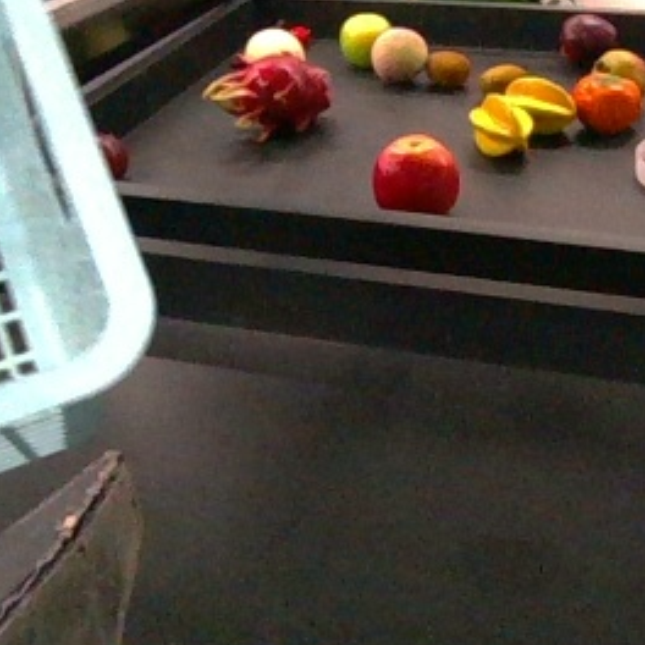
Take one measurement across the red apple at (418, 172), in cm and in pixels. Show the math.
Real span ≈ 8.7 cm
Edge pixels: (376, 168), (458, 176)
Apparent span = √((458 - 376)² + (176 - 168)²) = 82 px
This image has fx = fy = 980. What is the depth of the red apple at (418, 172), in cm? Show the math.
Depth = focal length × real span / apparent span = 980 × 8.7 / 82 = 104.0 cm
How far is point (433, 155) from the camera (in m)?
1.017
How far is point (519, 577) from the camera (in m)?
0.622
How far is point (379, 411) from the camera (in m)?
0.763
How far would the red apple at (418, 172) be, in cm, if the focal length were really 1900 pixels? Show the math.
Depth = focal length × real span / apparent span = 1900 × 8.7 / 82 = 201.6 cm
